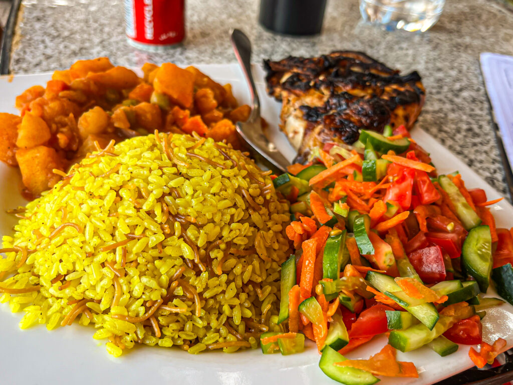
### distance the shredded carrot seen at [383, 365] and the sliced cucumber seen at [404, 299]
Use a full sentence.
In the real scene, the shredded carrot seen at [383, 365] and the sliced cucumber seen at [404, 299] are separated by 3.7cm, point to point.

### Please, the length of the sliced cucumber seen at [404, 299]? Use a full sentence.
End to end, the sliced cucumber seen at [404, 299] spans about 4.3cm.

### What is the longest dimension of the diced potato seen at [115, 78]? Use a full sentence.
The object referred to as the diced potato seen at [115, 78] is roughly 3.8cm long.

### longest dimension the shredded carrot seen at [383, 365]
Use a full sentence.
End to end, the shredded carrot seen at [383, 365] spans about 3.9cm.

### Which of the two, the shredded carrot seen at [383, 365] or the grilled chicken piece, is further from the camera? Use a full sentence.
Depth comparison of the shredded carrot seen at [383, 365] and the grilled chicken piece: the farther is the grilled chicken piece.

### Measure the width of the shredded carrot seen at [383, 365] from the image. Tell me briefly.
For the shredded carrot seen at [383, 365], the width is 1.4cm.

